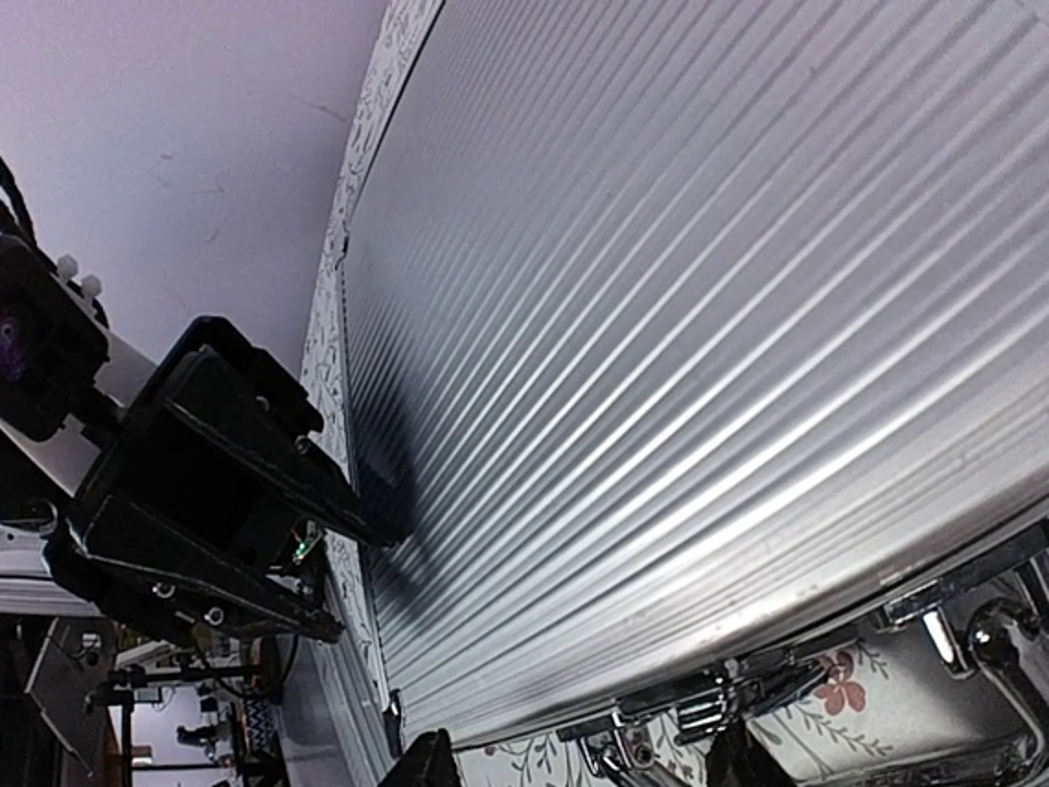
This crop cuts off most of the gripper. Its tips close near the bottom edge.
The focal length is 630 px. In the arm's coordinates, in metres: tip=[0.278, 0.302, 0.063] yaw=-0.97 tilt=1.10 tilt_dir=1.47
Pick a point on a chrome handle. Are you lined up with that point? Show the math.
Chrome handle: pixel (1046, 695)
Going straight down, the gripper lands at: (793, 696)
Gap right in the image ≈ 0.061 m
Gap up in the image ≈ 0.009 m
Image right, in the arm's axes = (cos(yaw), sin(yaw)) = (cos(-0.97), sin(-0.97)) = (0.565, -0.825)
Image up, in the arm's axes = (-sin(yaw), cos(yaw)) = (0.825, 0.565)
Move = gap right · image right + gap up · image up = 0.061 · (0.565, -0.825) + 0.009 · (0.825, 0.565) = (0.042, -0.045) m
Goal = tip + move = (0.278, 0.302) + (0.042, -0.045) = (0.320, 0.257) m
Distance to move = √(0.042² + (-0.045)²) = 0.062 m
Lined up (within 0.02 m)? 0.062 ≥ 0.02, so no
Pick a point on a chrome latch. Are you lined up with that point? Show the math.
Chrome latch: pixel (718, 708)
Going straight down, the gripper lands at: (793, 696)
Gap right in the image ≈ 0.017 m, after correcting for the viewing angle (in raw pixels, the point is left of the landing spot)
Gap up in the image ≈ 0.009 m
Image right, in the arm's axes = (cos(yaw), sin(yaw)) = (cos(-0.97), sin(-0.97)) = (0.565, -0.825)
Image up, in the arm's axes = (-sin(yaw), cos(yaw)) = (0.825, 0.565)
Move = gap right · image right + gap up · image up = 0.017 · (0.565, -0.825) + 0.009 · (0.825, 0.565) = (0.017, -0.009) m
Goal = tip + move = (0.278, 0.302) + (0.017, -0.009) = (0.295, 0.293) m
Distance to move = √(0.017² + (-0.009)²) = 0.019 m
Lined up (within 0.02 m)? 0.019 < 0.02, so yes
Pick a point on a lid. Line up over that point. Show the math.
Lid: pixel (718, 331)
Going straight down, the gripper lands at: (793, 696)
Gap right in the image ≈ 0.040 m, after correcting for the viewing angle (in raw pixels, the point is left of the landing spot)
Gap up in the image ≈ 0.057 m
Image right, in the arm's axes = (cos(yaw), sin(yaw)) = (cos(-0.97), sin(-0.97)) = (0.565, -0.825)
Image up, in the arm's axes = (-sin(yaw), cos(yaw)) = (0.825, 0.565)
Move = gap right · image right + gap up · image up = 0.040 · (0.565, -0.825) + 0.057 · (0.825, 0.565) = (0.070, -0.001) m
Goal = tip + move = (0.278, 0.302) + (0.070, -0.001) = (0.348, 0.301) m
Distance to move = √(0.070² + (-0.001)²) = 0.070 m
Lined up before the move (within 0.02 m)? 0.070 ≥ 0.02, so no
